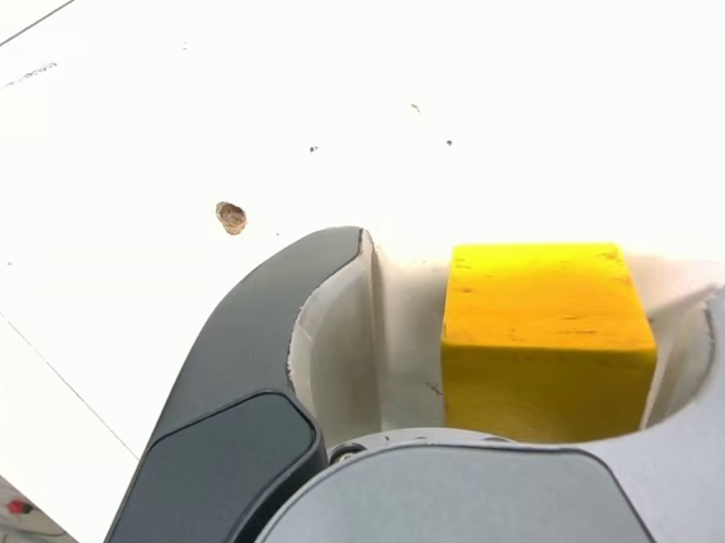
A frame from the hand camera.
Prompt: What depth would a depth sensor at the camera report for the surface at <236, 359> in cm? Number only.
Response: 8

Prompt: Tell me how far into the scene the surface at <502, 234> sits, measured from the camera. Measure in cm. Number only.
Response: 13

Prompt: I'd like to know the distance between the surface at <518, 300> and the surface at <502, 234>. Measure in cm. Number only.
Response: 3

